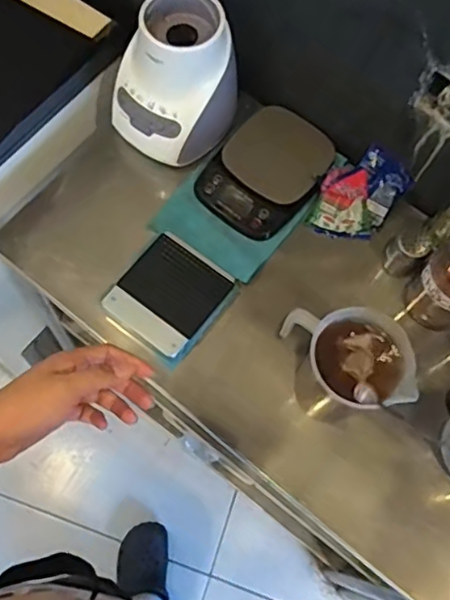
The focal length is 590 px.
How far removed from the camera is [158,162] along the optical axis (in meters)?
0.886

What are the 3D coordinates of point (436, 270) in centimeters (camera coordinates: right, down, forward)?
(26.6, -3.7, 76.5)

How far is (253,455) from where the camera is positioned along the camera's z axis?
0.808m

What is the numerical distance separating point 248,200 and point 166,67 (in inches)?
8.50

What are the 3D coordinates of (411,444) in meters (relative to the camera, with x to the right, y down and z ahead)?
(0.241, 0.187, 0.779)

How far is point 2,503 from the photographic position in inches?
54.12

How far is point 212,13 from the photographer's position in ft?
2.532

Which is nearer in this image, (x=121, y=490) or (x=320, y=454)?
(x=320, y=454)

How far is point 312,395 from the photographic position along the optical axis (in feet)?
2.641

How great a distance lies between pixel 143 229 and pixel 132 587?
2.736ft

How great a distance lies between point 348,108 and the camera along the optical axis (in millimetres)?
869

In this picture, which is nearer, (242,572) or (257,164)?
(257,164)

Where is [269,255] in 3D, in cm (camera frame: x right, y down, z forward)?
(6.4, -6.5, 86.2)

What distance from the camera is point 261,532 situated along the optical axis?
140.2 centimetres

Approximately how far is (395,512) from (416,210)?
43.0cm

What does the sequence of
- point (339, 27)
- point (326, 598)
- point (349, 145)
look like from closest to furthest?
point (339, 27)
point (349, 145)
point (326, 598)

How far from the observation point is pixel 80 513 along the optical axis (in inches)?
55.80

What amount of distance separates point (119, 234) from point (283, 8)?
15.25 inches

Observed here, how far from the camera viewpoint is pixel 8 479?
1386 mm

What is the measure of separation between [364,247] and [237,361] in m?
0.255

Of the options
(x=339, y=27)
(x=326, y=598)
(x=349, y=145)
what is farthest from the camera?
(x=326, y=598)

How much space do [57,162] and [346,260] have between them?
522mm

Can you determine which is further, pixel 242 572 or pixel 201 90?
pixel 242 572
